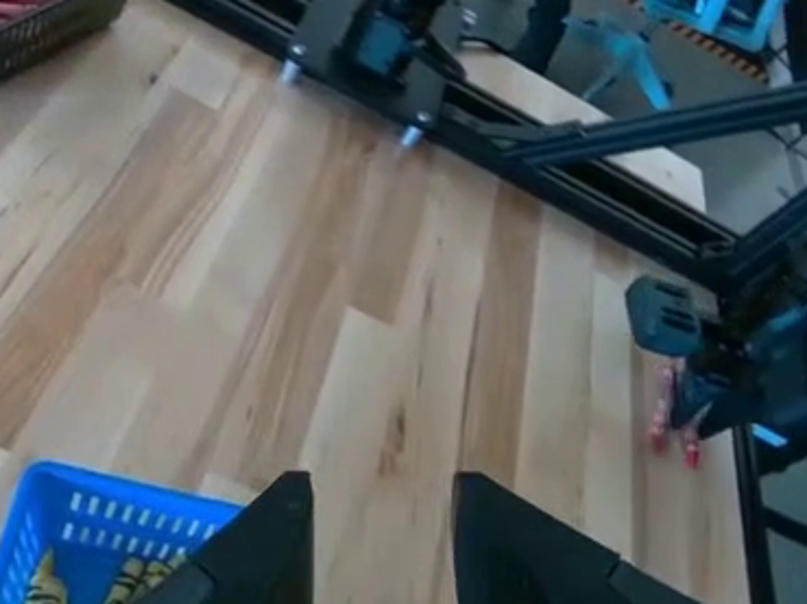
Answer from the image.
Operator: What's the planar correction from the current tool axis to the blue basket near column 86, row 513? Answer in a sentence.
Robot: The sideways and vertical offset from the gripper's axis to the blue basket near column 86, row 513 is 11.1 cm left and 9.6 cm down.
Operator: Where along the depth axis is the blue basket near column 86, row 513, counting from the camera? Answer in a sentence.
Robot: The depth at the blue basket is 29.5 cm.
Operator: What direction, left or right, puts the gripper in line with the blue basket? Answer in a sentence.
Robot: To line up with the blue basket, the gripper must shift left.
